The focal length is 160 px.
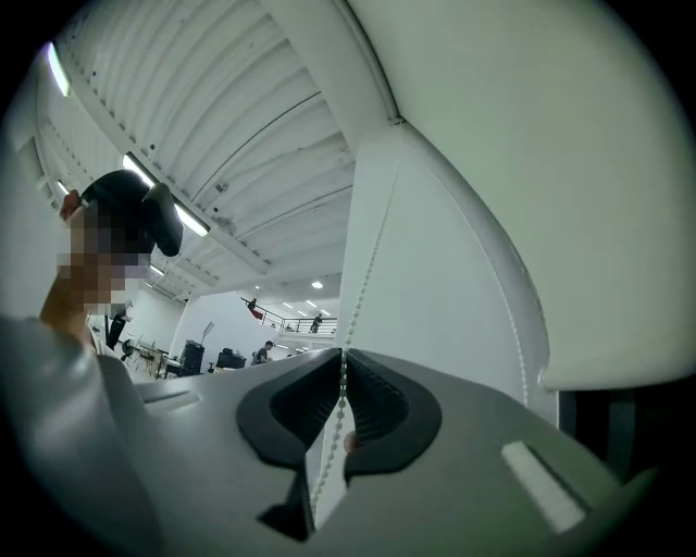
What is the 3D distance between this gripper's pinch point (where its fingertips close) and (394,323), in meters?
0.100

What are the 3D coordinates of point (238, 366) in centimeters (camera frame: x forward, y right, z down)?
(370.7, -300.6, 258.0)

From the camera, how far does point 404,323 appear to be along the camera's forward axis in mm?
180

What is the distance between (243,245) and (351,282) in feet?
7.517

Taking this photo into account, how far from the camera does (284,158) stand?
1080 mm

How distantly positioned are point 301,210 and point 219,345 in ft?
15.076

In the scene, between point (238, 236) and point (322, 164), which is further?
point (238, 236)

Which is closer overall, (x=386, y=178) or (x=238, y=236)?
(x=386, y=178)

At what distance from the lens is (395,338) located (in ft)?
0.576

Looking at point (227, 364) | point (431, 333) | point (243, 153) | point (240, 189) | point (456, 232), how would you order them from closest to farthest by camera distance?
point (431, 333), point (456, 232), point (243, 153), point (240, 189), point (227, 364)

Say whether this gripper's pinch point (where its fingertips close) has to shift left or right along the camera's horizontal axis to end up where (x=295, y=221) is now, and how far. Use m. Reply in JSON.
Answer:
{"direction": "left", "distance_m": 0.541}

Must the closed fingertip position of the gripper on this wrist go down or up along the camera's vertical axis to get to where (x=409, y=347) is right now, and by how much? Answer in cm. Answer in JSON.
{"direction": "down", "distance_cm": 2.9}

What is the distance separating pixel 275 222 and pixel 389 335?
181.4 cm

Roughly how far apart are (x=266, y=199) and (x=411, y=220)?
1581 mm

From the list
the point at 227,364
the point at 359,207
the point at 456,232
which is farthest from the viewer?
the point at 227,364

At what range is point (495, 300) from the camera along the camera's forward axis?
0.145 metres

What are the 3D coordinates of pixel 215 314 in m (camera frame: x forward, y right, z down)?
(3.763, -3.631, 1.162)

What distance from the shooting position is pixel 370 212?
30.9cm

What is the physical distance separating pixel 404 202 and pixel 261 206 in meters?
1.635

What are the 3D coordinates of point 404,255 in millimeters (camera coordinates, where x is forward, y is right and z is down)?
(228, 81, -26)

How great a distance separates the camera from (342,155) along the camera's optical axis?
1.054m

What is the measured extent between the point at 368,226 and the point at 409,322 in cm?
18.3

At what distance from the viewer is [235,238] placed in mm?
1889

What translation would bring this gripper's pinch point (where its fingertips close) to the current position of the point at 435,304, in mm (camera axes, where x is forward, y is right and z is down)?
(70, 109, -17)

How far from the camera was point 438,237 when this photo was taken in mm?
218

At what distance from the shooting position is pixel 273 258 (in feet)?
7.391

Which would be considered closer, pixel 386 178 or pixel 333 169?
pixel 386 178
